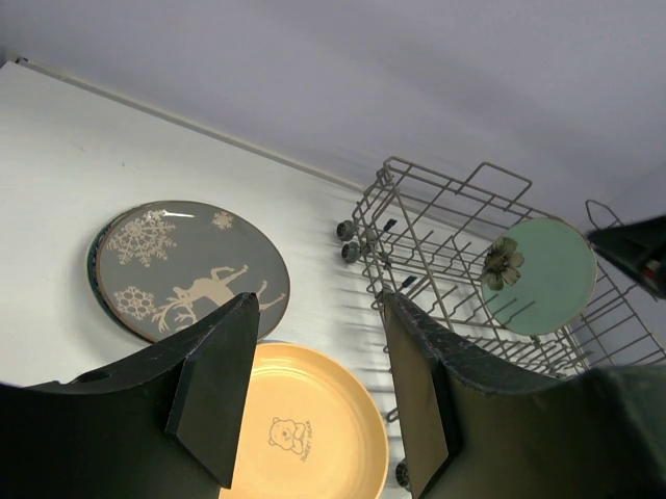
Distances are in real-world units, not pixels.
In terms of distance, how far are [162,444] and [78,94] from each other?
2.224ft

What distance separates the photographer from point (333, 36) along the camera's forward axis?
0.62 meters

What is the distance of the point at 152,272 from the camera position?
42.3 centimetres

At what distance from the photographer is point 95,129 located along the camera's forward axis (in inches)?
21.98

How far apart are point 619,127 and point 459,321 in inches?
20.34

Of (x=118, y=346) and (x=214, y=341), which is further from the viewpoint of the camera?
(x=118, y=346)

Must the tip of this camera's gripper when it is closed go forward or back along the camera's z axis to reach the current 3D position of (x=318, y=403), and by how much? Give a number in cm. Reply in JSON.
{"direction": "forward", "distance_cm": 28.0}

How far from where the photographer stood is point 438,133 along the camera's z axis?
2.527 feet

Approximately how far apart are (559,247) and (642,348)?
366mm

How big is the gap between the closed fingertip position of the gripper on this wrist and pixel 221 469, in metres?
0.07

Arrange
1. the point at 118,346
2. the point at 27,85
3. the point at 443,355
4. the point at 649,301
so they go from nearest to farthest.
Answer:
1. the point at 443,355
2. the point at 118,346
3. the point at 27,85
4. the point at 649,301

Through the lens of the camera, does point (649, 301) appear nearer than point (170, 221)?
No

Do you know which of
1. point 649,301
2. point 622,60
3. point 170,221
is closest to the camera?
point 170,221

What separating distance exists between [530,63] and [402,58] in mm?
224

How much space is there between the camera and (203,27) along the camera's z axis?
594 millimetres

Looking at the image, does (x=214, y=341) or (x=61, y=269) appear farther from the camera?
(x=61, y=269)

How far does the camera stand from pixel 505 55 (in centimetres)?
67.1

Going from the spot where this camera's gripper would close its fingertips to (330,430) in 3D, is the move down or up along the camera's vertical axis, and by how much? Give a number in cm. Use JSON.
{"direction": "down", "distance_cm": 16.3}

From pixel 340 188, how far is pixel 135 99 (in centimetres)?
37.8

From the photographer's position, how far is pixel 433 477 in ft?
0.26

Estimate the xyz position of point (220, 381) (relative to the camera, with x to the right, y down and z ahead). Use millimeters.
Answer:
(-29, 32, 103)

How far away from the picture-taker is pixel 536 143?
81.0cm

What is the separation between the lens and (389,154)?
2.607 ft

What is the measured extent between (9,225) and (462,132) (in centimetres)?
71.0

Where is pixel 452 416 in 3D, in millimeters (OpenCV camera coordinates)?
(19, 26, 67)

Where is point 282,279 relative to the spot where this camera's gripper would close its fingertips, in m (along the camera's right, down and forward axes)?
(-0.059, 0.012, 0.348)

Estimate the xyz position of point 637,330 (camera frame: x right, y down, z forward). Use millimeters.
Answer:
(617, 152, 823)
